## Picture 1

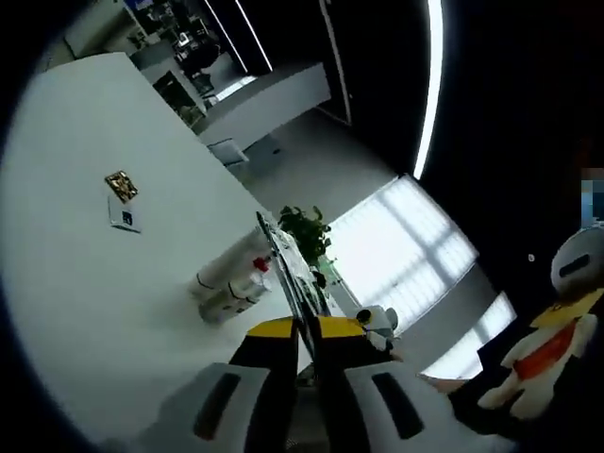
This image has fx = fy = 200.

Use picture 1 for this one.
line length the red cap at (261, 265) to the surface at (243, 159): 134 cm
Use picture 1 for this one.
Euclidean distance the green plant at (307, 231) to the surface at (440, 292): 219 cm
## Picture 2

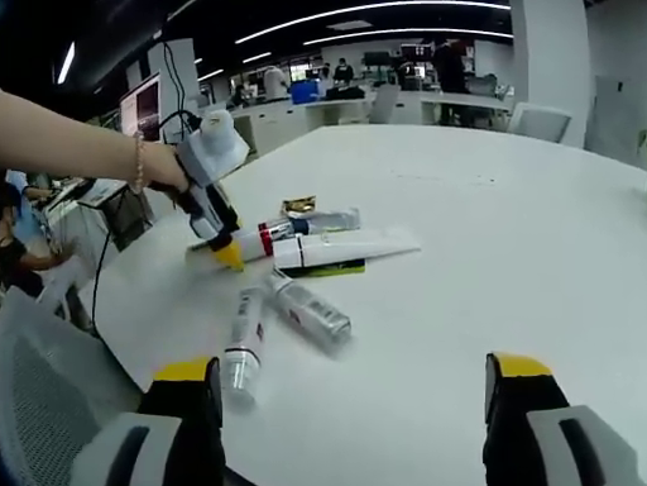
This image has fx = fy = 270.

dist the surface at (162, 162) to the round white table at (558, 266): 51 cm
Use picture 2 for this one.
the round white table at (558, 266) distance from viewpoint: 25 cm
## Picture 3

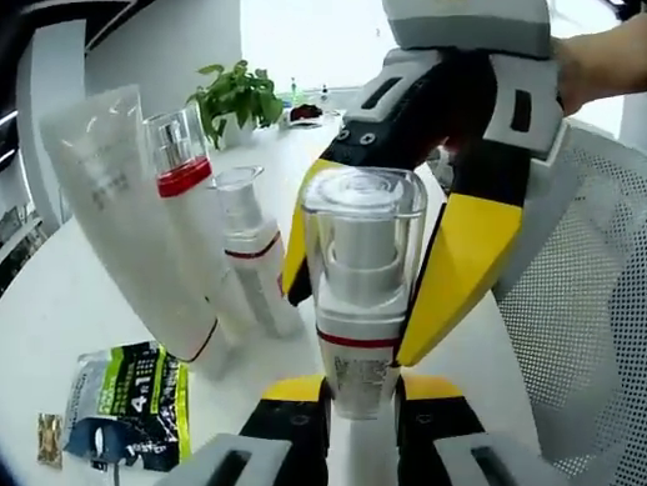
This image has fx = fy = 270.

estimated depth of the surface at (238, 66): 86 cm
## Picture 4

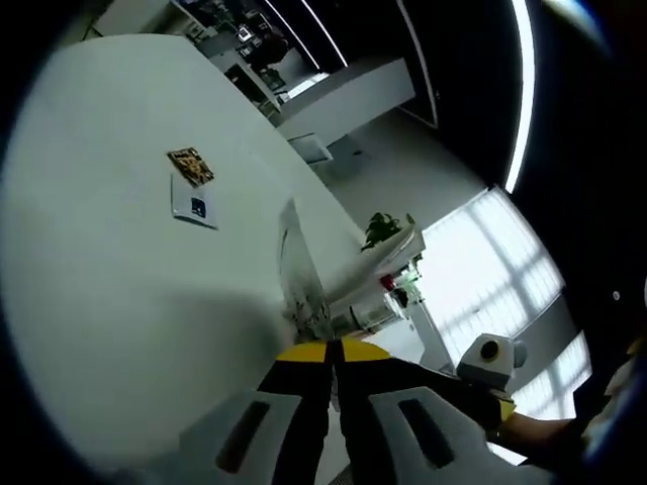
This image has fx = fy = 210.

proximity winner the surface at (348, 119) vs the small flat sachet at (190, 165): the small flat sachet at (190, 165)
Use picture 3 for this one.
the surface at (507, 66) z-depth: 7 cm
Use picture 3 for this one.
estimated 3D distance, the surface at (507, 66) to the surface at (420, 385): 14 cm
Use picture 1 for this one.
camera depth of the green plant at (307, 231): 113 cm
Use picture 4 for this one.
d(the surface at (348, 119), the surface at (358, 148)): 75 cm
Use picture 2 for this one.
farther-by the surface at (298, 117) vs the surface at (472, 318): 235 cm
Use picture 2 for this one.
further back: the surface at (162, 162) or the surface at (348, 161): the surface at (348, 161)
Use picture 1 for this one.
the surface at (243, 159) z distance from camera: 145 cm
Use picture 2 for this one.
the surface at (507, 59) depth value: 381 cm
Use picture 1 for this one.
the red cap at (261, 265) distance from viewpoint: 33 cm
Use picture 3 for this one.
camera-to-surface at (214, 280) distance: 17 cm
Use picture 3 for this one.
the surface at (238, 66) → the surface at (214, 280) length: 105 cm
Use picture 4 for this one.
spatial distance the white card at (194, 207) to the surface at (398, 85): 337 cm
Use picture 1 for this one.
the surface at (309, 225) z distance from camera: 115 cm
